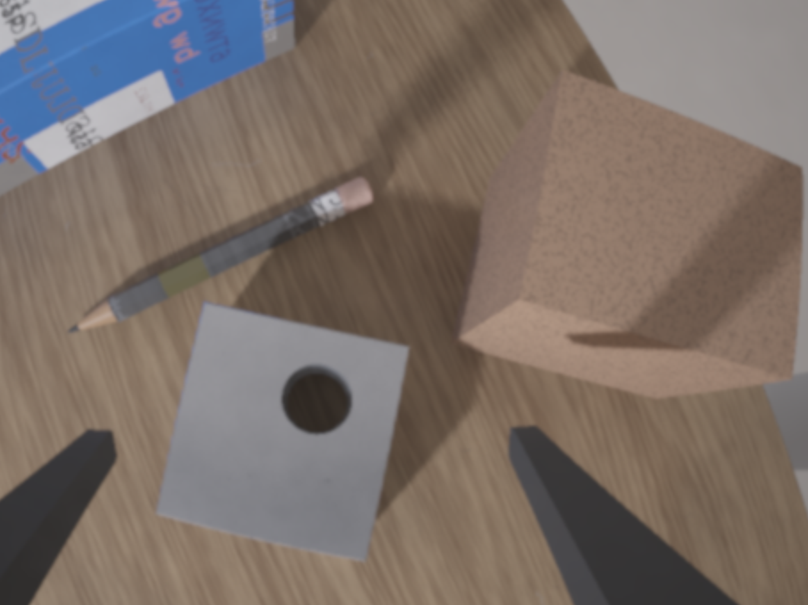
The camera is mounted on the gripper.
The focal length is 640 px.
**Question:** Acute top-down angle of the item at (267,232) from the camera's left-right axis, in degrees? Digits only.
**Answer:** 28

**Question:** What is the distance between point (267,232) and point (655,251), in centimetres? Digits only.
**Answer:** 12

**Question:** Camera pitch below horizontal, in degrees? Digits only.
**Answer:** 77

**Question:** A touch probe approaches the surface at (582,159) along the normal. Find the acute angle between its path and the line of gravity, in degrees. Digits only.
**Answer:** 0

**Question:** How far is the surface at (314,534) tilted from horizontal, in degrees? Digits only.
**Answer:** 0

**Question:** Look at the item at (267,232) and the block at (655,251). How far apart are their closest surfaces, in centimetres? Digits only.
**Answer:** 4

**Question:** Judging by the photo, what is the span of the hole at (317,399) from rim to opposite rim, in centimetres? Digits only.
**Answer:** 2

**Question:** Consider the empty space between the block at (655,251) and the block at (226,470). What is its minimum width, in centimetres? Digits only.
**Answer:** 2

